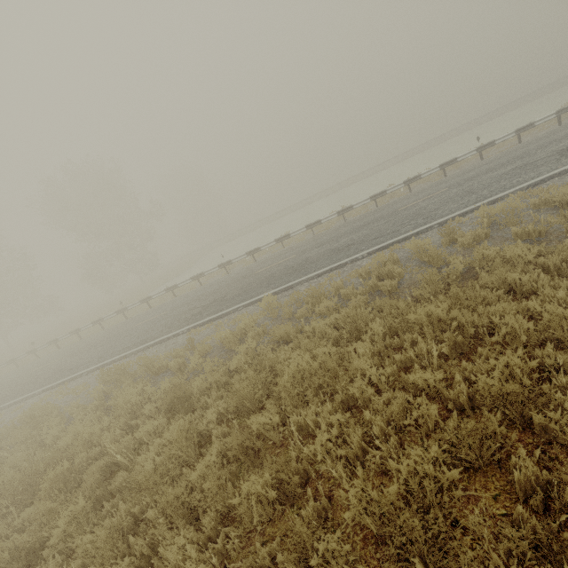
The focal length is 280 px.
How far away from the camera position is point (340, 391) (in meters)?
4.50

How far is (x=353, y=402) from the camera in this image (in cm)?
451

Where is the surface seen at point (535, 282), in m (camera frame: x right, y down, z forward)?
(4.36, -0.02, 4.92)

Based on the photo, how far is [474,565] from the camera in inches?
91.7

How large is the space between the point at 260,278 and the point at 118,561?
1016cm

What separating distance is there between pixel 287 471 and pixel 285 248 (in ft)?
47.2

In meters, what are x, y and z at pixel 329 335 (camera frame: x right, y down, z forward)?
(1.00, 1.14, 6.24)

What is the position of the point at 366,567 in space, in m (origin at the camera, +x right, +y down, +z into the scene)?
(0.78, 2.68, 2.69)

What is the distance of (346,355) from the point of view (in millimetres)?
4848

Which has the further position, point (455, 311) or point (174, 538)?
point (455, 311)

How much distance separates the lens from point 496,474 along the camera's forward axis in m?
2.90

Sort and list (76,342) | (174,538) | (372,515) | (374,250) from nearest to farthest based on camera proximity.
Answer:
(372,515) < (174,538) < (374,250) < (76,342)

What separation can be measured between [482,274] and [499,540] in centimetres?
449

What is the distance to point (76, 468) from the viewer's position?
5.46m

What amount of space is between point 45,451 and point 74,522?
12.8ft

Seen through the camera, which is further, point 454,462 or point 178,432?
point 178,432

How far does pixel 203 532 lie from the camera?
3.66 metres

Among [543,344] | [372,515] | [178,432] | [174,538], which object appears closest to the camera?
[372,515]

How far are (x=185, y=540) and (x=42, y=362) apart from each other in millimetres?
20322

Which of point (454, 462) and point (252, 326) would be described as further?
point (252, 326)

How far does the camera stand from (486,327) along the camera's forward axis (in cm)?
461
